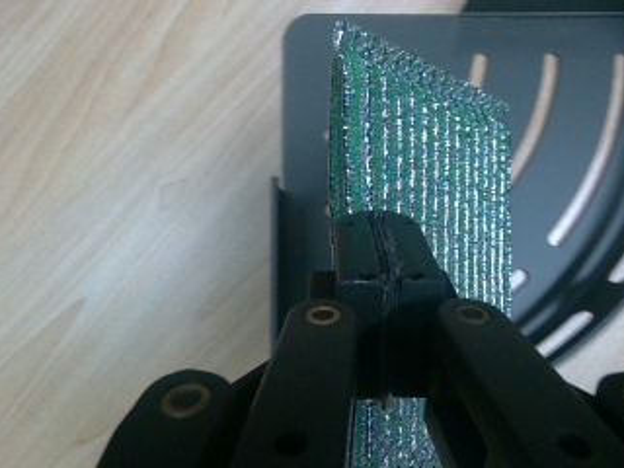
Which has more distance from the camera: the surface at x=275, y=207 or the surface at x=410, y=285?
the surface at x=275, y=207
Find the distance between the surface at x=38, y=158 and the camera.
0.239 m
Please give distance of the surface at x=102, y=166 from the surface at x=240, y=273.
0.096 m
